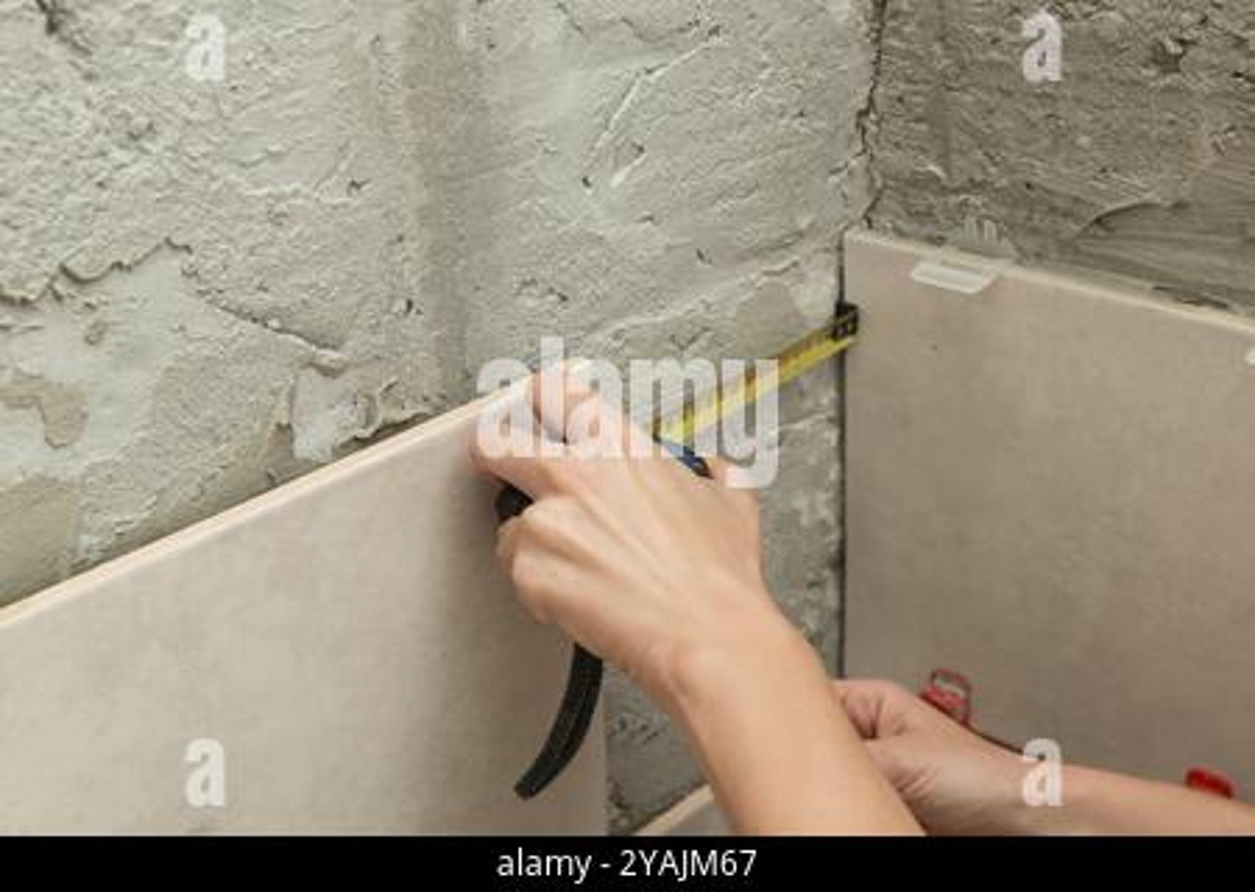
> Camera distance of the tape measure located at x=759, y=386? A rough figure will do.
Roughly 1185 millimeters from the viewpoint.
